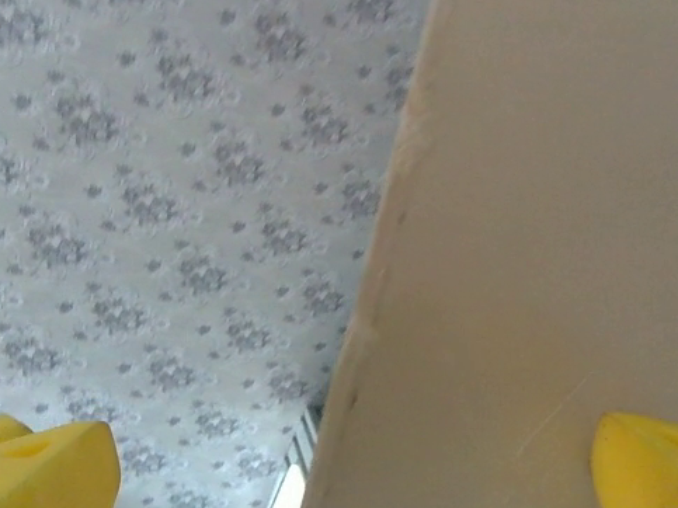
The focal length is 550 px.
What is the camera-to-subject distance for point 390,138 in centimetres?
53.0

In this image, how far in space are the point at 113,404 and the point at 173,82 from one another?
0.329 meters

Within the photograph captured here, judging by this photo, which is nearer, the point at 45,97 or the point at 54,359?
the point at 45,97

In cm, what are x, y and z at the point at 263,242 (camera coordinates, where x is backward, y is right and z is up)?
(-53.6, -7.4, 1.2)

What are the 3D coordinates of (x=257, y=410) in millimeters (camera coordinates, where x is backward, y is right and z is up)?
(-621, -91, -175)

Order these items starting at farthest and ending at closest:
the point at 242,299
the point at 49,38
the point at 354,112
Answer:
1. the point at 242,299
2. the point at 354,112
3. the point at 49,38

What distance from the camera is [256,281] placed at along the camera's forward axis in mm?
552

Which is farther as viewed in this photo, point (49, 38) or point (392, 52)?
point (392, 52)

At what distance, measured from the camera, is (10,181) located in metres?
0.446

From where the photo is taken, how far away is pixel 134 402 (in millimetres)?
568

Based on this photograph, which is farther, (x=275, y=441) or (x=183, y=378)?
(x=275, y=441)

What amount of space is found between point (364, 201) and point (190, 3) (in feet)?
0.781

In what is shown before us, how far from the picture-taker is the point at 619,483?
0.282 feet

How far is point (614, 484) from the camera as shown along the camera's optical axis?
88 millimetres

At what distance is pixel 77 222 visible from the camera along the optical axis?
0.475 meters

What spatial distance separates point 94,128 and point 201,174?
9.4 cm

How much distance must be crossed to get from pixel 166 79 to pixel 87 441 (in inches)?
16.20

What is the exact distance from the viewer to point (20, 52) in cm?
41.0

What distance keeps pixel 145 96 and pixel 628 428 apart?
447mm

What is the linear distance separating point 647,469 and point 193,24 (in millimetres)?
448

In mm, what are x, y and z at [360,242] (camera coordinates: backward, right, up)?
(-570, 22, 13)

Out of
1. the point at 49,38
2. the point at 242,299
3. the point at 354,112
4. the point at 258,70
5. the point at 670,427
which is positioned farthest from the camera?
the point at 242,299

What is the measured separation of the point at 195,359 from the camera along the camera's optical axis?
569 millimetres
